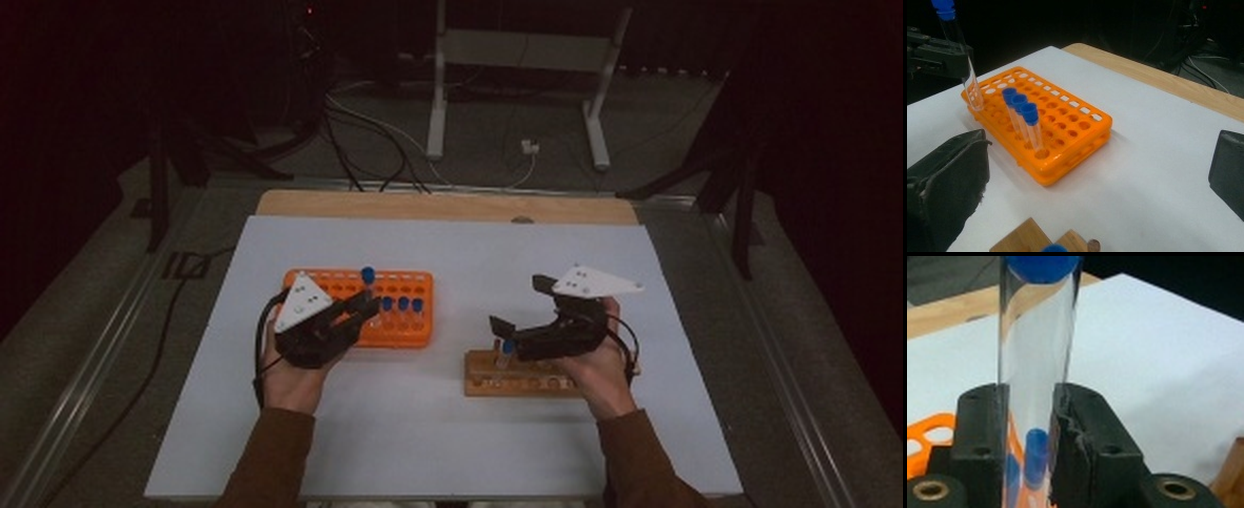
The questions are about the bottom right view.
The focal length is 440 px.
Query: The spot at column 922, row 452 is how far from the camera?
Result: Approximately 238 mm.
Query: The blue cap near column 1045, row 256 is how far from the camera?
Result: Approximately 62 mm.
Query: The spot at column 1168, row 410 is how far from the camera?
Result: Approximately 408 mm.
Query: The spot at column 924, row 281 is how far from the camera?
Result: Approximately 2061 mm.
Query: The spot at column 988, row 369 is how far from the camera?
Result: Approximately 407 mm.
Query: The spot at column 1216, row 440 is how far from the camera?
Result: Approximately 384 mm.
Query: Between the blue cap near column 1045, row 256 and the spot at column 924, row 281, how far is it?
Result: Just about 2181 mm.
